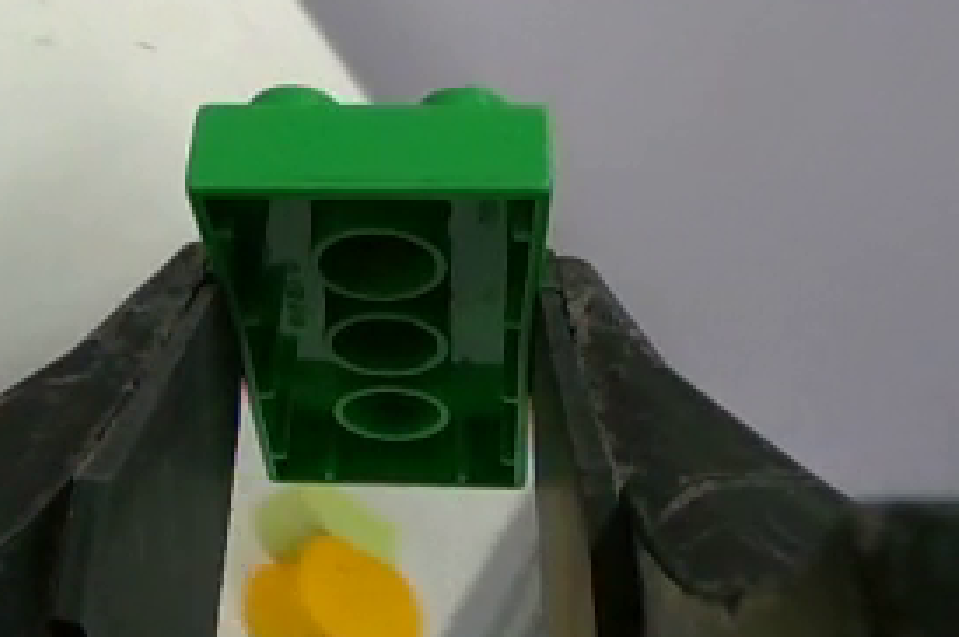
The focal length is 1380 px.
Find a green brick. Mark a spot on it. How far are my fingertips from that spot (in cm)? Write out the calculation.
Where the fingertips would meet: pixel (389, 283), depth: about 14.9 cm
Green brick: pixel (376, 236), depth: about 12.6 cm
Ahead = object depth - fingertip depth = 12.6 - 14.9 = -2.3 cm
Right of the fingertips: about 0.0 cm
Down from the fingertips: about -0.7 cm
Total distance = sqrt(ahead^2 + right^2 + down^2) = sqrt((-2.3)^2 + 0.0^2 + (-0.7)^2) = 2.4 cm
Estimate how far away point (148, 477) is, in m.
0.10
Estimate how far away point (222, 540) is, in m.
0.13
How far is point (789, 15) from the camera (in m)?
0.72
